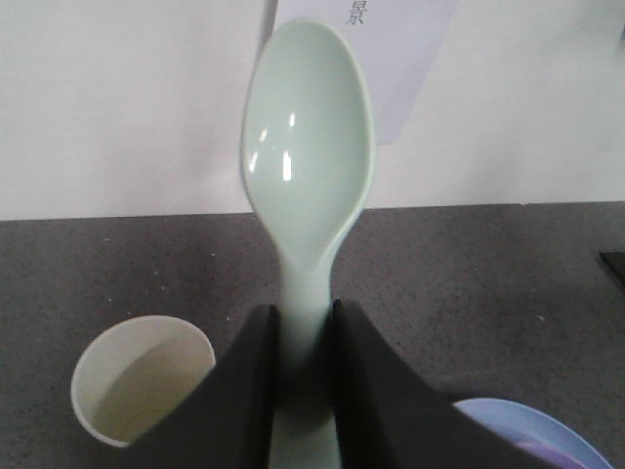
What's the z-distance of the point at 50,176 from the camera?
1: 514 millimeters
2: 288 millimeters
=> 1
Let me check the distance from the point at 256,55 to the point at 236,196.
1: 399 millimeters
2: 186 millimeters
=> 2
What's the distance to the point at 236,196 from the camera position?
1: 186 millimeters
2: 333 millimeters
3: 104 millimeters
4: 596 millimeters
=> 4
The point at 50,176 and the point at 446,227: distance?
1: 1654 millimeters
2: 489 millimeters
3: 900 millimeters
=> 2
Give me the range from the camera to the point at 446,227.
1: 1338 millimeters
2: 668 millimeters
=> 2
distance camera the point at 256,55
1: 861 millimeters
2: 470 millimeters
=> 2
